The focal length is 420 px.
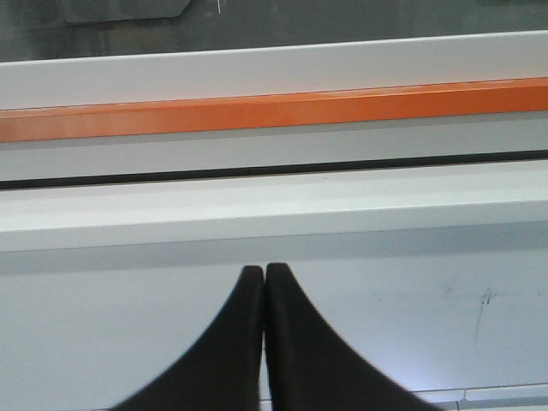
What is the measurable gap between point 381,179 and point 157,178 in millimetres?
198

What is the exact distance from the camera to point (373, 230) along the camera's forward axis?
0.335 m

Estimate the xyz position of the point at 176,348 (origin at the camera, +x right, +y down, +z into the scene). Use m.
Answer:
(-0.078, 0.144, 0.385)

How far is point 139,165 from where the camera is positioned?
14.74 inches

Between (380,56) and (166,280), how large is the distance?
25.4cm

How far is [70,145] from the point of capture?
0.360 metres

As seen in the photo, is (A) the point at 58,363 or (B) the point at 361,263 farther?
(A) the point at 58,363

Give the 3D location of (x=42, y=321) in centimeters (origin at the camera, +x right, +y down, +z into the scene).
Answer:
(-19.5, 11.7, 37.7)

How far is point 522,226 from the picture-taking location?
34.5cm

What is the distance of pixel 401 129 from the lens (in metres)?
0.354

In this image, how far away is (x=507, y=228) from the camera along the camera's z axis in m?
0.345

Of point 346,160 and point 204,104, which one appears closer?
point 204,104

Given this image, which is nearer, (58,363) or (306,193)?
(306,193)

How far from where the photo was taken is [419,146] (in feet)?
1.199

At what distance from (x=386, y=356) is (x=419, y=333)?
3.7 cm

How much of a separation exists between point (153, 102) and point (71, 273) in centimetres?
15.9

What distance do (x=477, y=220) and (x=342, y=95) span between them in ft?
0.470

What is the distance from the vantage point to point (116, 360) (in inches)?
15.55

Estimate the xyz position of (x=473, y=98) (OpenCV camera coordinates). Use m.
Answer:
(0.164, -0.072, 0.333)

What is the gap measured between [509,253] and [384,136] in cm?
14.1

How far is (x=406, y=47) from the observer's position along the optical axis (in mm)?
335
